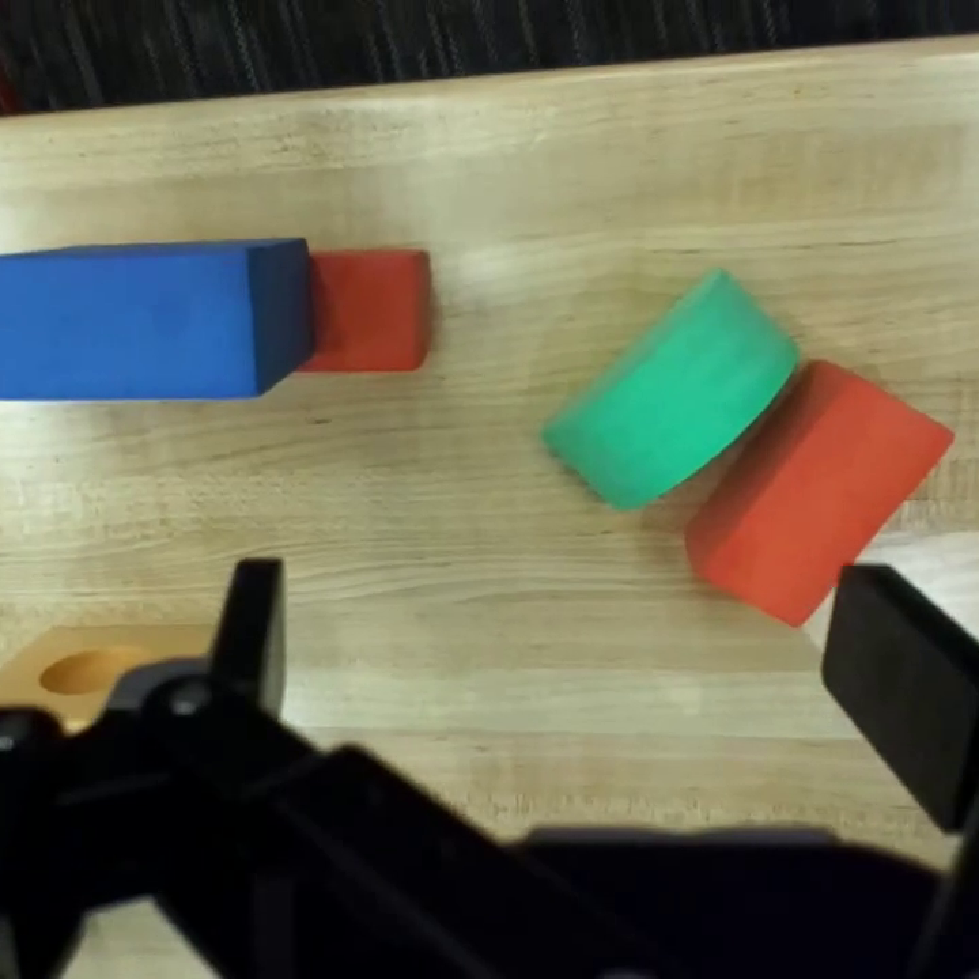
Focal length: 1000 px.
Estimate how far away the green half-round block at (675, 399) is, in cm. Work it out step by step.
True size ≈ 7.7 cm
Edge pixels: (586, 484), (766, 314)
Apparent size = √((766 − 586)² + (484 − 314)²) = 248 px
Distance = focal length × true size ÷ apparent size = 1000 × 7.7 ÷ 248 = 31.0 cm
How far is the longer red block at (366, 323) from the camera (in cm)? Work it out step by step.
True size ≈ 3.7 cm
Edge pixels: (366, 250), (366, 371)
Apparent size = 371 − 250 = 121 px
Distance = focal length × true size ÷ apparent size = 1000 × 3.7 ÷ 121 = 30.6 cm
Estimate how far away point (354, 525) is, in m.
0.371
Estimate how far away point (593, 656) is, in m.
0.369
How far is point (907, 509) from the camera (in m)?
0.339
